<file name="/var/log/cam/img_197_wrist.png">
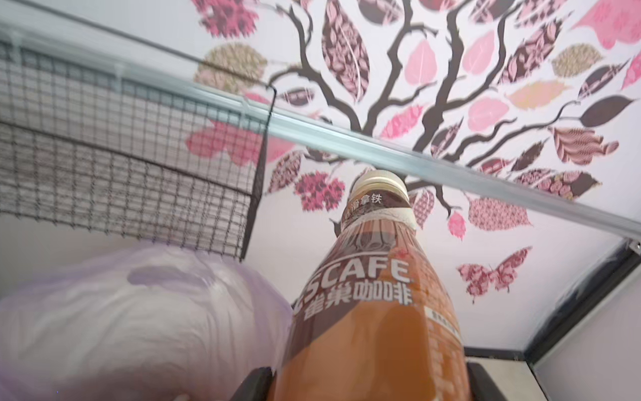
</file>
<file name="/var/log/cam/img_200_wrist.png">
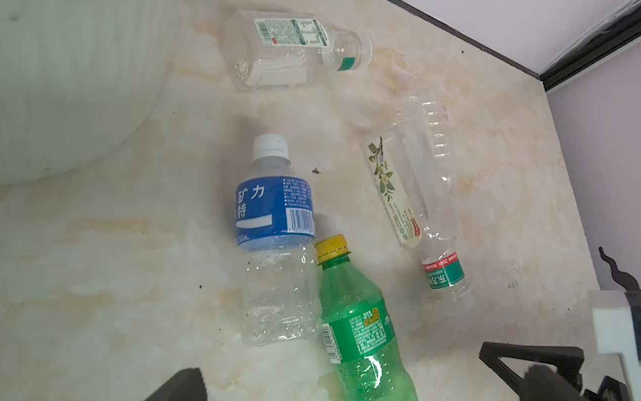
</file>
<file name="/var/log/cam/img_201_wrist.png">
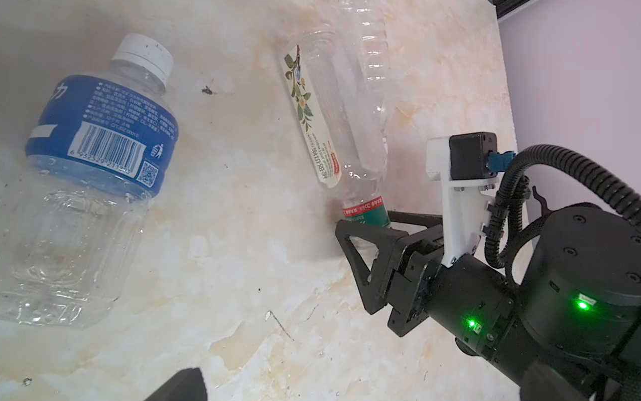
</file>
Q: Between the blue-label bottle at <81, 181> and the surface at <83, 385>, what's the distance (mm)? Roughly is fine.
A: 115
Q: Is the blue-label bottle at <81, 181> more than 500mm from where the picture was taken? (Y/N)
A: N
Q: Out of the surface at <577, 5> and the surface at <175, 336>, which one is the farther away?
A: surface at <577, 5>
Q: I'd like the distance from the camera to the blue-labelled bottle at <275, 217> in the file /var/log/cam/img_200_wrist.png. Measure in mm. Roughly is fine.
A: 262
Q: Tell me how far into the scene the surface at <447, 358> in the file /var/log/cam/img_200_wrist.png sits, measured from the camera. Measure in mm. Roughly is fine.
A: 371
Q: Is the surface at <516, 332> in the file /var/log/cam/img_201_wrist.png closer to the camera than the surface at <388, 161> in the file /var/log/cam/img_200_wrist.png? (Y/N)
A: Y
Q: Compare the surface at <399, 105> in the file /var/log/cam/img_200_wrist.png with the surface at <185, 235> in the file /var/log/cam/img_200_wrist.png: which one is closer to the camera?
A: surface at <185, 235> in the file /var/log/cam/img_200_wrist.png
